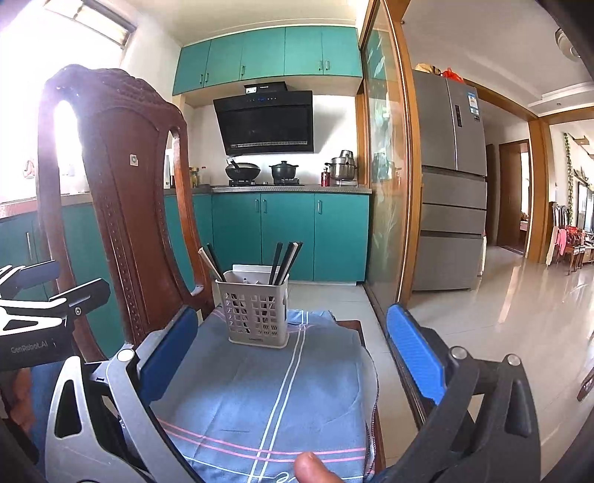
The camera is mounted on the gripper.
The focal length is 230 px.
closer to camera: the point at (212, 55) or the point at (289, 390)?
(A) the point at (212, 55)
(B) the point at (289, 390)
(B) the point at (289, 390)
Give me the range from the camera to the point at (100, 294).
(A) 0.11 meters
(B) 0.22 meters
(A) 0.11 meters
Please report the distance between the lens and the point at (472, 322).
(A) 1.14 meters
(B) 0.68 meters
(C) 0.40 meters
(A) 1.14 meters
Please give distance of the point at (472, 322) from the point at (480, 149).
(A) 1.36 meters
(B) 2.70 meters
(A) 1.36 meters
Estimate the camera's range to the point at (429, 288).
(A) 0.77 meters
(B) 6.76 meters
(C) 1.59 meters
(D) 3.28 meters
(C) 1.59 meters
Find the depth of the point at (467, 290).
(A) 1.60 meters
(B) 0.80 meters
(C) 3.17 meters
(A) 1.60 meters
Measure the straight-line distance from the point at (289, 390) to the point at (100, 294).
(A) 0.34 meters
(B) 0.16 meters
(A) 0.34 meters
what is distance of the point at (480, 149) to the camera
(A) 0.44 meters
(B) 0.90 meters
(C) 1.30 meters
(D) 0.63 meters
(C) 1.30 meters
